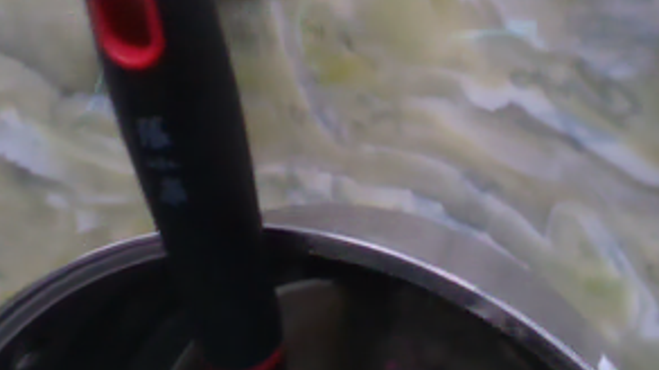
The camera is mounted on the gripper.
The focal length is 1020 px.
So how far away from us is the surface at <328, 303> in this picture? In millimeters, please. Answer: 374
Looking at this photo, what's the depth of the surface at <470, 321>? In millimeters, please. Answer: 360
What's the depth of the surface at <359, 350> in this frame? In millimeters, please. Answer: 370
